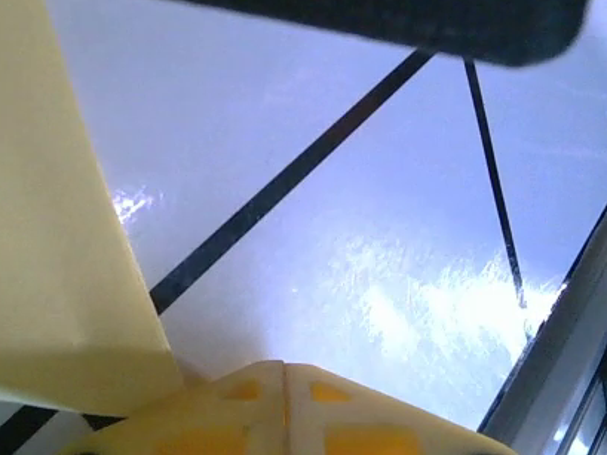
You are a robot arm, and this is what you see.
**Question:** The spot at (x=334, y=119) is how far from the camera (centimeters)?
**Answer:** I'd estimate 10.0cm.

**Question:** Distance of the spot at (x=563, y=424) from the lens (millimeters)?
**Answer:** Around 207mm.

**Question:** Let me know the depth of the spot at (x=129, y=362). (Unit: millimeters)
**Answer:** I'd say 78mm.

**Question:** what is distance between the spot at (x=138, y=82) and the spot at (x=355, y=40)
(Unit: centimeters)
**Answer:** Around 4.3cm.

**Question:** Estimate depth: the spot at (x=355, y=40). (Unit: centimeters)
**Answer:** Its depth is about 10.0cm.

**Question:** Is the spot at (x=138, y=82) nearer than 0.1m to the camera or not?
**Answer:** Yes

